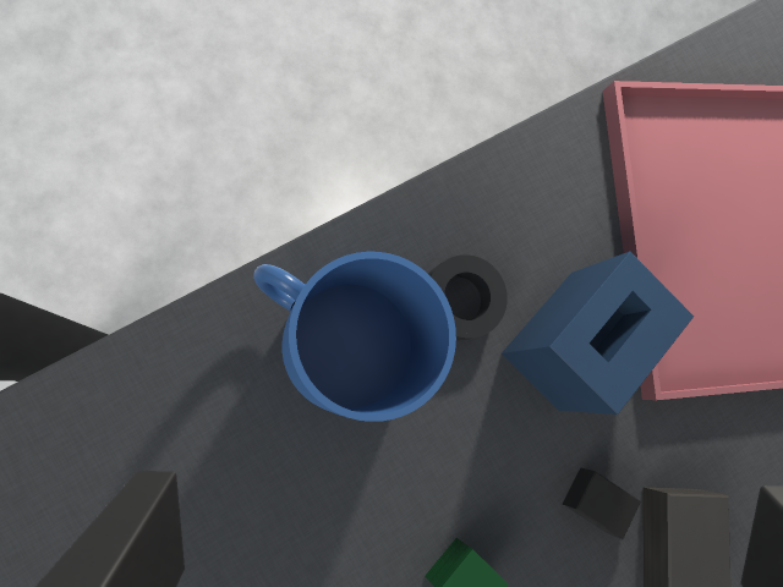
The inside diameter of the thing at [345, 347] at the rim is 0.081 m.
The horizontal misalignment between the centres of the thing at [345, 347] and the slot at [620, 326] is 0.151 m.
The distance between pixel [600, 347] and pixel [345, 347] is 0.161 m.
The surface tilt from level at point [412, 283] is 90 deg.
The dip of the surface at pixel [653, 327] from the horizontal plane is 0 deg.
